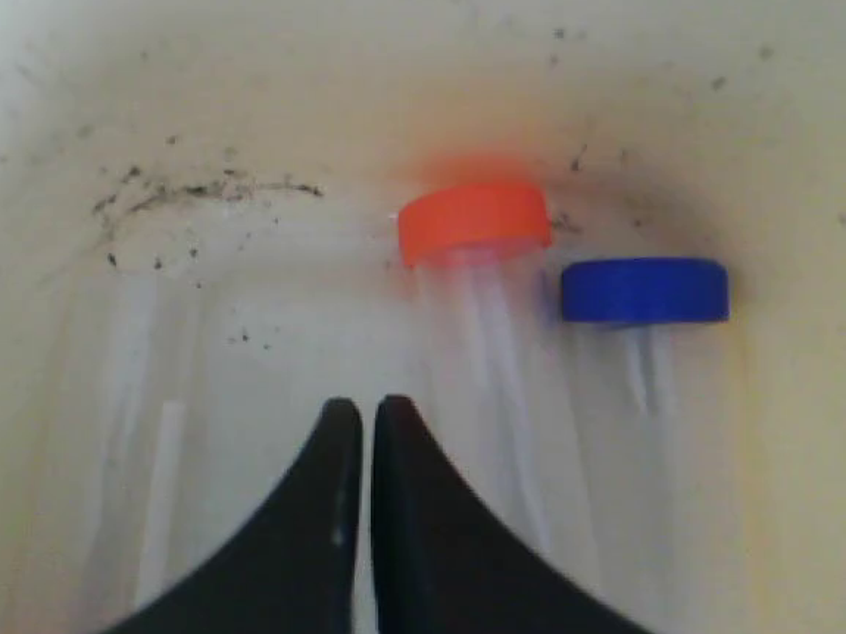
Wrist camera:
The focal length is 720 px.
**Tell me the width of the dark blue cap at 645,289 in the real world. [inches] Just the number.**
0.6

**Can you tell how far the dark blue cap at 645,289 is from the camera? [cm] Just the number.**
15.7

